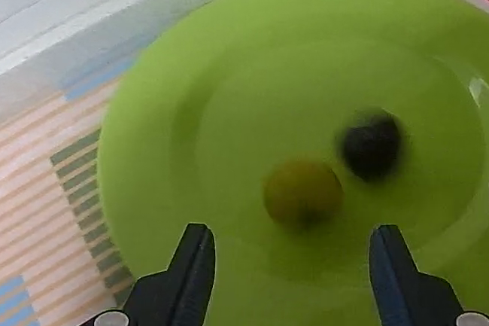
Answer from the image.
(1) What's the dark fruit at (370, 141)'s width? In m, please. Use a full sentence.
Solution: The width of the dark fruit at (370, 141) is 0.029 metres.
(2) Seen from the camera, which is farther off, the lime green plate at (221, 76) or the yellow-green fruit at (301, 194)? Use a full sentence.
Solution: Seen from the camera, of the lime green plate at (221, 76) and the yellow-green fruit at (301, 194) the further one is the lime green plate.
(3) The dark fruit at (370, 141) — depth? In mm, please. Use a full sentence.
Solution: The dark fruit at (370, 141) is at a depth of 189 millimetres.
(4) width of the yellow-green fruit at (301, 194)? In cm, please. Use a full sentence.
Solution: Measured across, the yellow-green fruit at (301, 194) comes to 3.1 centimetres.
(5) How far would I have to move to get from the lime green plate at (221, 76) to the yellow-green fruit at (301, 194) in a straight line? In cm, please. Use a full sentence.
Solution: The distance from the lime green plate at (221, 76) to the yellow-green fruit at (301, 194) is 9.1 centimetres.
